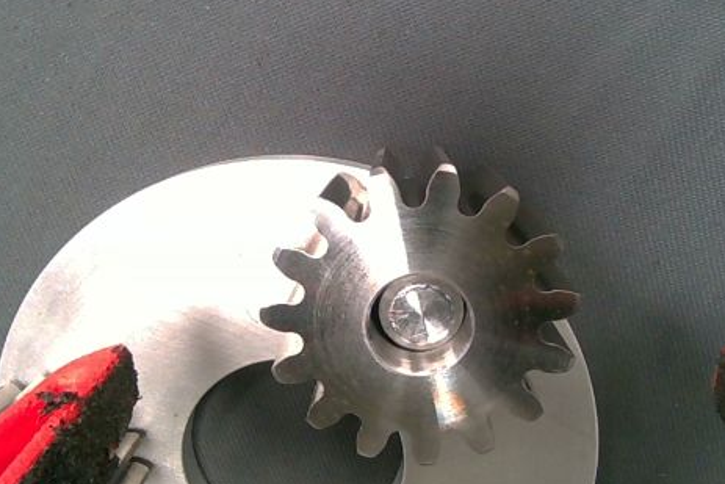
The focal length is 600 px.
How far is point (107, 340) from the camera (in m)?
0.129
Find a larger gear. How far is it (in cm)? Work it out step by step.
Location: (423, 309)
Edge pixels: (387, 167), (447, 430)
Size in the image = √((447 - 387)² + (430 - 167)²) = 270 px
Real size ≈ 4.3 cm
Depth = focal length · real size / size in the image = 600 · 4.3 / 270 = 9.6 cm
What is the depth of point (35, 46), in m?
0.124
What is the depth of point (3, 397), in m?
0.124
